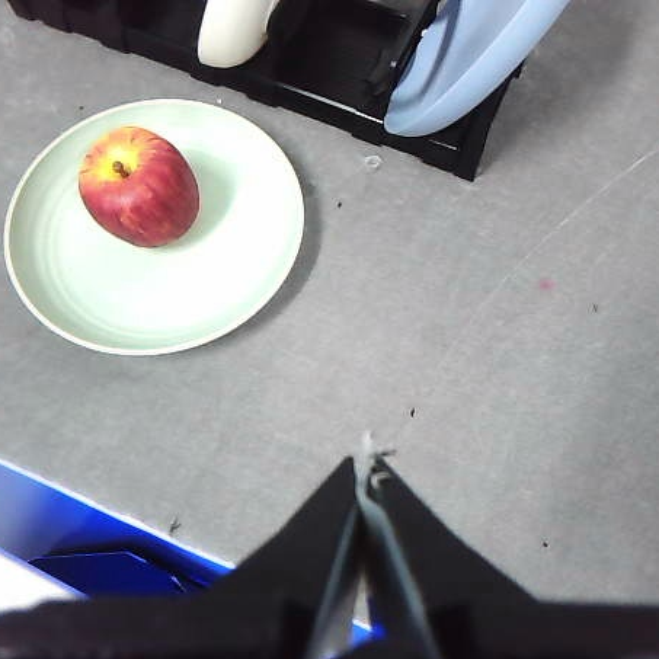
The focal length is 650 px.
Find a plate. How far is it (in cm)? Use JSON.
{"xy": [178, 290], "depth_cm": 44.8}
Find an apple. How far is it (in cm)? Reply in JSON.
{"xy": [137, 184], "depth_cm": 40.3}
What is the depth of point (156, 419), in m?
0.423
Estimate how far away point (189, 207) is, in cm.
43.4
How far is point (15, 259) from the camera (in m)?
0.434
